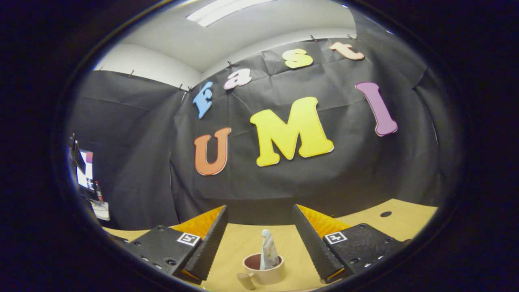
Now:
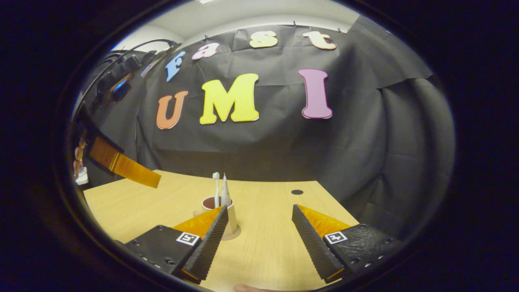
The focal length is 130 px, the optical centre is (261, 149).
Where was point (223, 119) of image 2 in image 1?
[289, 157]
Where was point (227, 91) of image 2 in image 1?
[285, 121]
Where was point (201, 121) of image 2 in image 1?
[259, 163]
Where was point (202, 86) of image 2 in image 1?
[251, 120]
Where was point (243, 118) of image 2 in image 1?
[315, 151]
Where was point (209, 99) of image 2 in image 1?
[265, 134]
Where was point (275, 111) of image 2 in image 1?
[350, 136]
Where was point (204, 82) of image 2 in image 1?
[251, 115]
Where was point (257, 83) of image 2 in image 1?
[318, 107]
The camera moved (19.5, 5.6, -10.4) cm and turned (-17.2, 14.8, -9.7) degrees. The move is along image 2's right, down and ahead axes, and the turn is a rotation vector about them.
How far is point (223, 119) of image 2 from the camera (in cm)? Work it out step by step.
In image 1: (289, 157)
Lens distortion: too large to triangulate
Estimated depth ≈ 66.3 cm
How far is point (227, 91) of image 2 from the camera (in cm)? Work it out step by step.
In image 1: (285, 121)
Lens distortion: too large to triangulate
Estimated depth ≈ 64.9 cm
